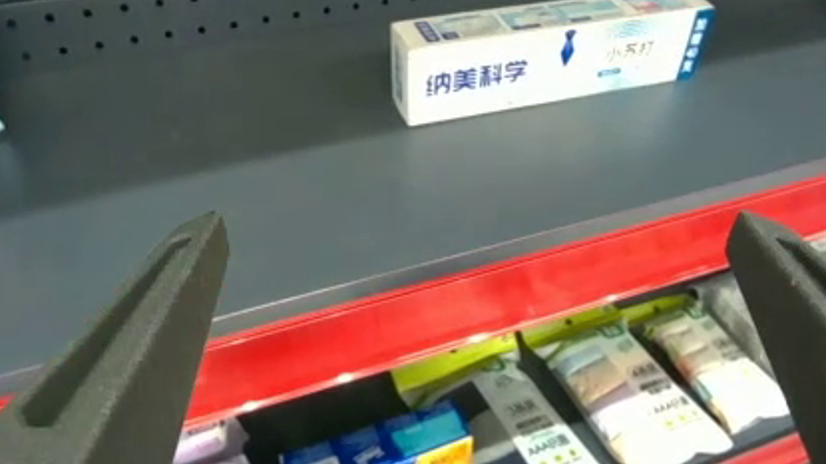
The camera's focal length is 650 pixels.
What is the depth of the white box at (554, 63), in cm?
43.1
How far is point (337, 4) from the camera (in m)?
0.54
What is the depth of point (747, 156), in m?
0.41
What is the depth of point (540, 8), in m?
0.44
